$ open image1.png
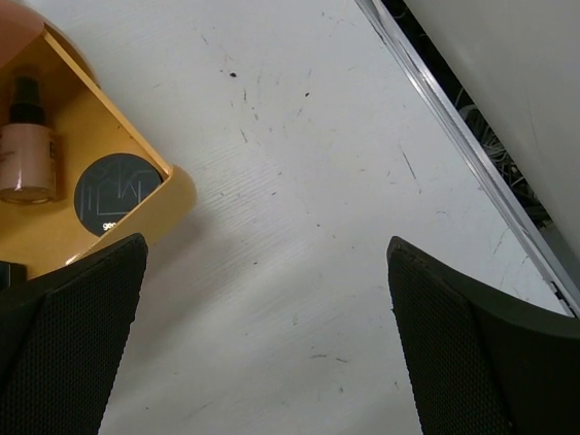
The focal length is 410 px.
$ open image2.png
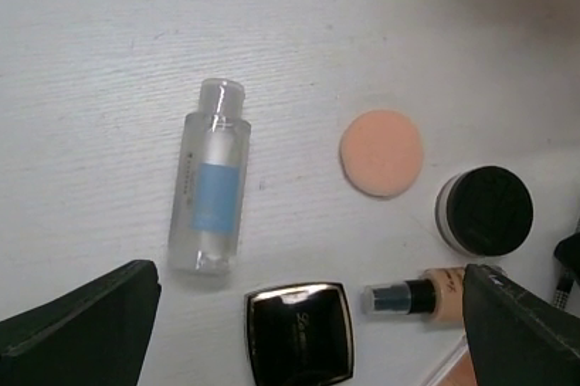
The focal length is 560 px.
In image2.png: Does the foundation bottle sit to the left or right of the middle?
Right.
